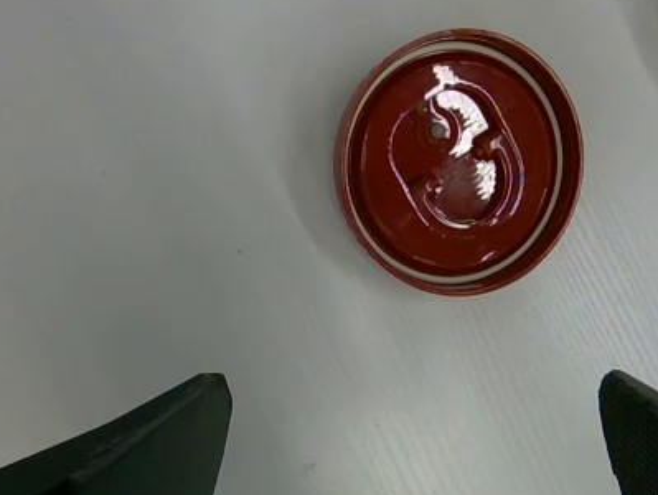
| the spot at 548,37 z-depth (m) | 0.324 |
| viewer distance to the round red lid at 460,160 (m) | 0.294 |
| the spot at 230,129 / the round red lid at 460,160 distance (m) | 0.109 |
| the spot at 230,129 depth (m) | 0.314 |
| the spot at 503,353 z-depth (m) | 0.310 |
